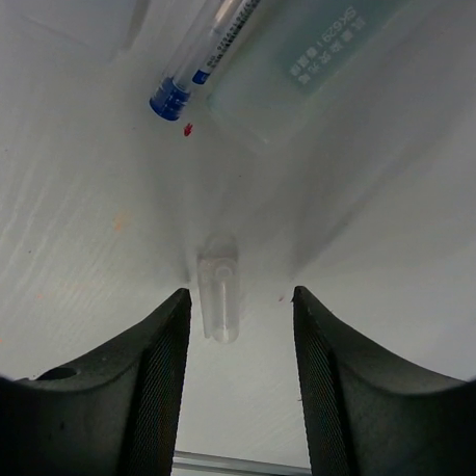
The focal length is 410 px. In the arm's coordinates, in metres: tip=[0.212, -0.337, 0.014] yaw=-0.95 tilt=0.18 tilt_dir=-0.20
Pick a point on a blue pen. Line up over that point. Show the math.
Blue pen: pixel (223, 14)
Going straight down, the gripper lands at: (236, 282)
Error right in the image ≈ -0.001 m
Error up in the image ≈ 0.093 m
Image right, in the arm's axes = (cos(yaw), sin(yaw)) = (cos(-0.95), sin(-0.95)) = (0.582, -0.813)
Image up, in the arm's axes = (-sin(yaw), cos(yaw)) = (0.813, 0.582)
Move = error right · image right + error up · image up = -0.001 · (0.582, -0.813) + 0.093 · (0.813, 0.582) = (0.075, 0.055) m
New position = tip + move = (0.212, -0.337) + (0.075, 0.055) = (0.287, -0.282) m
Length of the move = √(0.075² + 0.055²) = 0.093 m
Lined up to begin with (within 0.02 m)? 0.093 ≥ 0.02, so no
